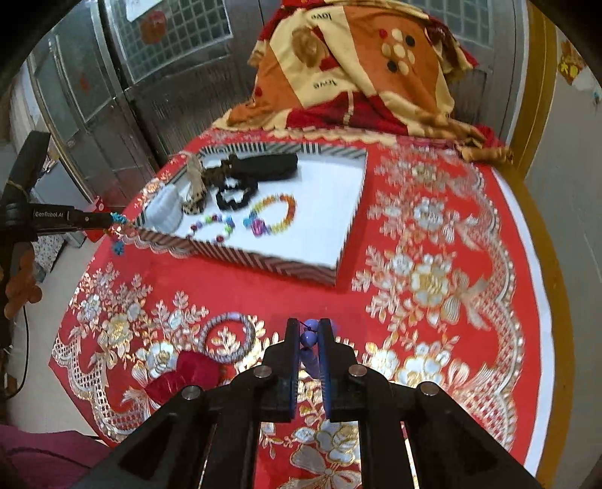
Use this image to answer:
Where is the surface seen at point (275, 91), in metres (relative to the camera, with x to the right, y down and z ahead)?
(-0.072, -0.457, 0.476)

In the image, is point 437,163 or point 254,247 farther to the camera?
point 437,163

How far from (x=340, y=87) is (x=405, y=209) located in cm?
39.6

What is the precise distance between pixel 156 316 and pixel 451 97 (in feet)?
2.663

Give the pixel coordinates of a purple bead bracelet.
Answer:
[309, 339]

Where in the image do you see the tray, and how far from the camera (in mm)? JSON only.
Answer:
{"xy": [263, 259], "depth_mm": 237}

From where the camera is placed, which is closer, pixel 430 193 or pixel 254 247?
pixel 254 247

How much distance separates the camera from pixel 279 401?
6.5 cm

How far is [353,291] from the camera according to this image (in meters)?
0.237

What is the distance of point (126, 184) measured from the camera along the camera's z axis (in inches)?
51.77

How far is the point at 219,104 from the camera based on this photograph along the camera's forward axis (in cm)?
73.6

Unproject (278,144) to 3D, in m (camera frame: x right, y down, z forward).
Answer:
(-0.044, -0.212, 0.361)

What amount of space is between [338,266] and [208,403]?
0.572 ft

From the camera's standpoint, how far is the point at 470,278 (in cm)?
22.3

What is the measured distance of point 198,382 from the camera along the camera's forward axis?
0.595 ft

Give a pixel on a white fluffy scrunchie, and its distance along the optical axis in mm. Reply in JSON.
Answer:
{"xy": [165, 206], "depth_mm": 295}

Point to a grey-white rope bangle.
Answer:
[227, 335]

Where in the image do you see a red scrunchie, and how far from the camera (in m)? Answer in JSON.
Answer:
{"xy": [184, 376], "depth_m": 0.181}

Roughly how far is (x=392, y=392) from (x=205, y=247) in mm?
249

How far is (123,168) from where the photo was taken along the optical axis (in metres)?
1.154

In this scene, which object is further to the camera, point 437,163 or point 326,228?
point 437,163

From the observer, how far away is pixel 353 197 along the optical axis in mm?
311

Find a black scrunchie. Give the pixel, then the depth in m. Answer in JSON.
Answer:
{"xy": [235, 196], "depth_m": 0.344}
